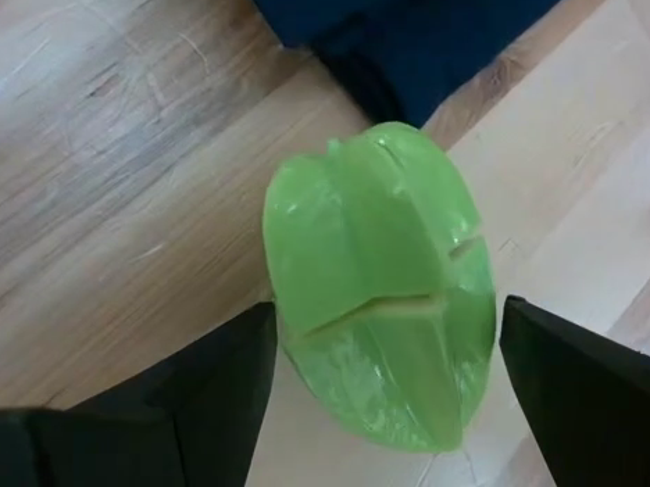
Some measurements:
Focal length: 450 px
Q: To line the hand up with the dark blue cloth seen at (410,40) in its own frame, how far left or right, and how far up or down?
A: 6 mm to the right; 64 mm up.
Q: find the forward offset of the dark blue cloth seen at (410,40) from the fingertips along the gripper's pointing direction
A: ~26 mm.
